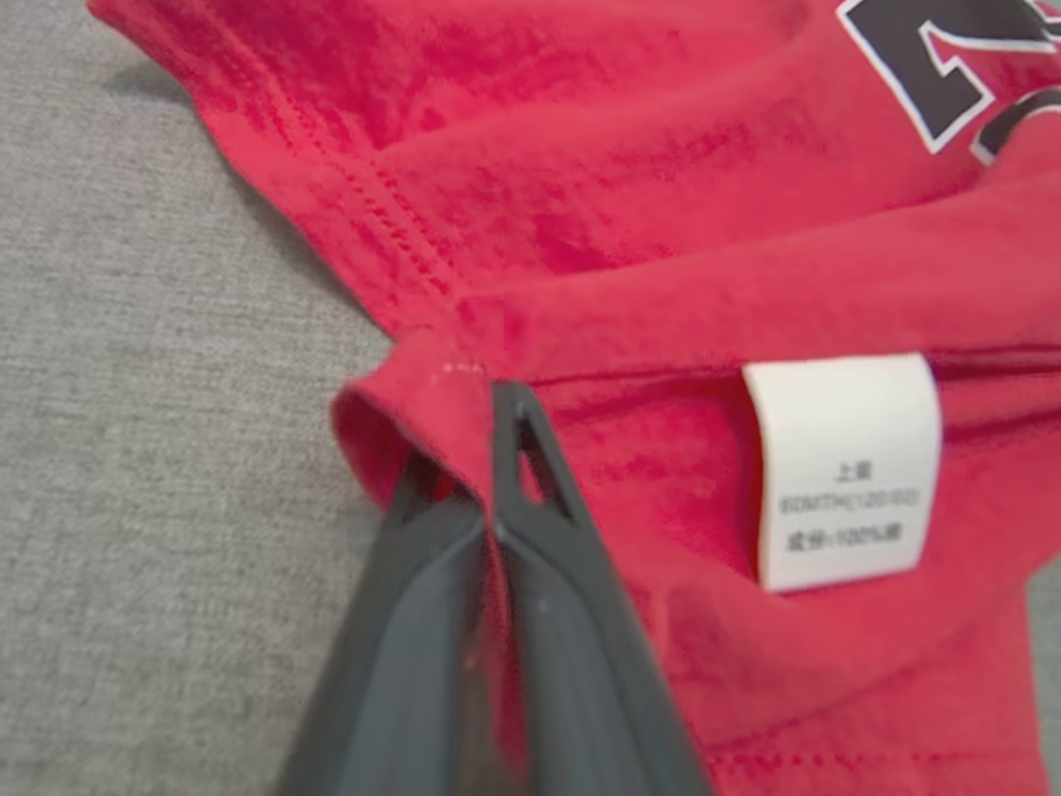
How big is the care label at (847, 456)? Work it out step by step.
Physical span ≈ 3.2 cm
Opposite edges: (840, 359), (857, 579)
Span in the image = √((857 - 840)² + (579 - 359)²) = 221 px
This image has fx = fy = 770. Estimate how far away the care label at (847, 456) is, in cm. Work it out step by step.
Distance = focal length × physical span / span in the image = 770 × 3.2 / 221 = 11.1 cm
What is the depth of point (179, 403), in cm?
11.7
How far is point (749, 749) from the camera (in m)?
0.098
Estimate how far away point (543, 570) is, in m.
0.072
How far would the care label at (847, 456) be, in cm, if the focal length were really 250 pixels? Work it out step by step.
Distance = focal length × physical span / span in the image = 250 × 3.2 / 221 = 3.6 cm
